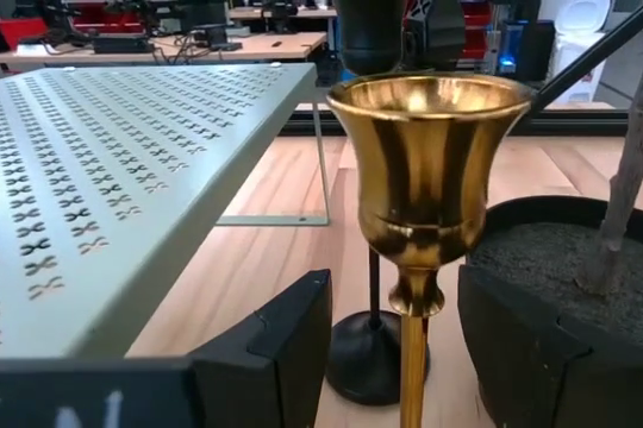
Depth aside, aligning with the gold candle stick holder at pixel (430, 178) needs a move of 0 cm to the right and 4 cm up.
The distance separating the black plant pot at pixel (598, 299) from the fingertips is 12 cm.
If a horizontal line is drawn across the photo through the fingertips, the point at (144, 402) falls below it.
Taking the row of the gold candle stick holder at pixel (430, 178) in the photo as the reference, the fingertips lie below it.
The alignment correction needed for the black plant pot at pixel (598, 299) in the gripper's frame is 10 cm to the right and 4 cm down.
